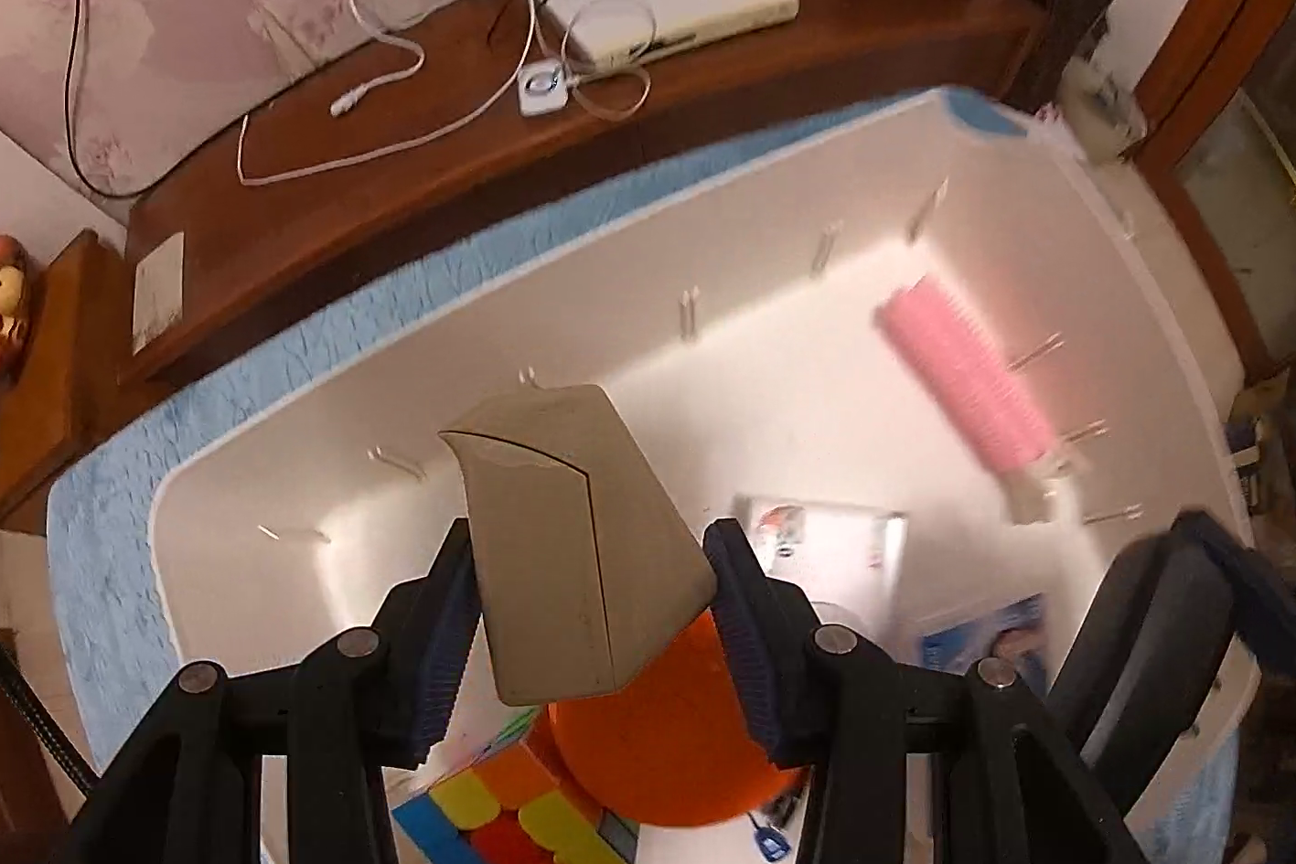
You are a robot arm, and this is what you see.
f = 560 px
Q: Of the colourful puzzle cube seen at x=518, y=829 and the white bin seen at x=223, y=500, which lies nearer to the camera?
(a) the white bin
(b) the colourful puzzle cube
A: (b) the colourful puzzle cube
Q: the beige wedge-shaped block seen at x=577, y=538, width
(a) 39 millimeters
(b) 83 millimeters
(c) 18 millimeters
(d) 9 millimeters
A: (a) 39 millimeters
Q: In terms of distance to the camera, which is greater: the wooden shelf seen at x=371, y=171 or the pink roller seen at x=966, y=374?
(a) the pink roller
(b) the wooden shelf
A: (b) the wooden shelf
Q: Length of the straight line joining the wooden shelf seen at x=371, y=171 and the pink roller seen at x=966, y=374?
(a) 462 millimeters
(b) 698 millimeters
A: (b) 698 millimeters
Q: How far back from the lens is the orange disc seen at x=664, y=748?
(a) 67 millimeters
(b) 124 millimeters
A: (b) 124 millimeters
